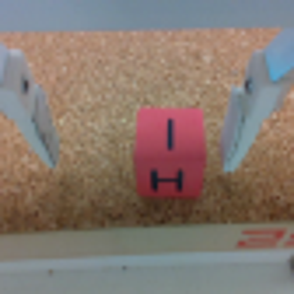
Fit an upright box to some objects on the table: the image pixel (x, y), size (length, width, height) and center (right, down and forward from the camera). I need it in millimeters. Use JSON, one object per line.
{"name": "red letter cube", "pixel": [169, 159], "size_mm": [36, 35, 36], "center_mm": [12, 5, 198]}

